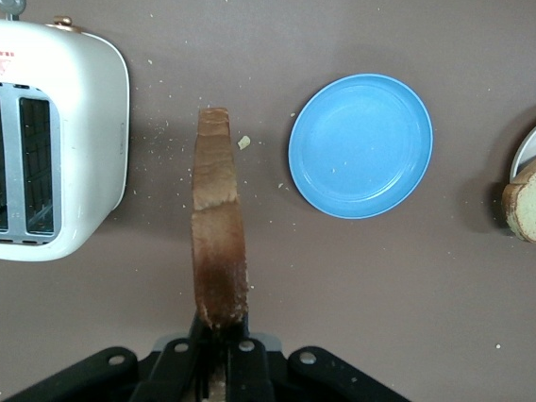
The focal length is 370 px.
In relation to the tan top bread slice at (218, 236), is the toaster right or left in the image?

left

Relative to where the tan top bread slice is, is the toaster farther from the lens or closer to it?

farther

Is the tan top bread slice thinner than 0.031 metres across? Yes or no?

yes

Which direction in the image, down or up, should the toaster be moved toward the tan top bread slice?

down

